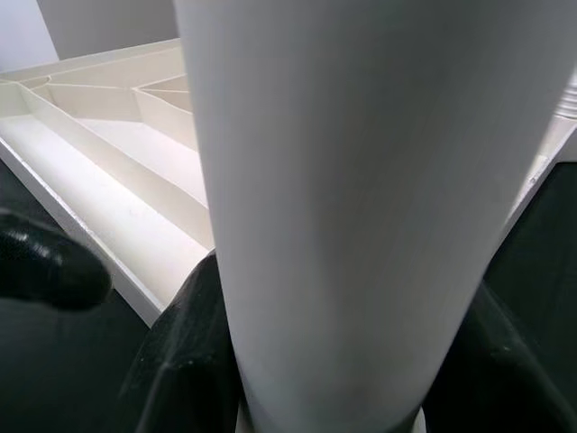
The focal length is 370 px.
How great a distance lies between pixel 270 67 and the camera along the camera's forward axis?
0.043m

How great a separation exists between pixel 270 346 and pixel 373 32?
0.044m

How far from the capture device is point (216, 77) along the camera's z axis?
0.155 ft

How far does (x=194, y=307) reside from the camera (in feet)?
0.201

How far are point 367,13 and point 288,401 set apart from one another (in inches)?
2.13

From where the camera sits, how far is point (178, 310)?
6.1cm

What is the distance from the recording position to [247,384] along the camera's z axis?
6.1 centimetres

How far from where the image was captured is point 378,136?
0.044 m

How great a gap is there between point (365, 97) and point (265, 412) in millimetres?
52

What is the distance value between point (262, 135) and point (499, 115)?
0.097 ft

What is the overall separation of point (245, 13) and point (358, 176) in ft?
0.076

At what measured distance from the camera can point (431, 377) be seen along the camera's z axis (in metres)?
0.059

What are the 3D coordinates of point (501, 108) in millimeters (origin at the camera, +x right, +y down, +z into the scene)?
(26, -13, 45)

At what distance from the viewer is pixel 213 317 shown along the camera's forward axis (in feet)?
0.196

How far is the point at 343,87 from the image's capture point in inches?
1.65

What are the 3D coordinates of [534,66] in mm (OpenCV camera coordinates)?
(29, -17, 43)

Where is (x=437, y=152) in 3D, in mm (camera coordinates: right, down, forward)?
(19, -7, 46)
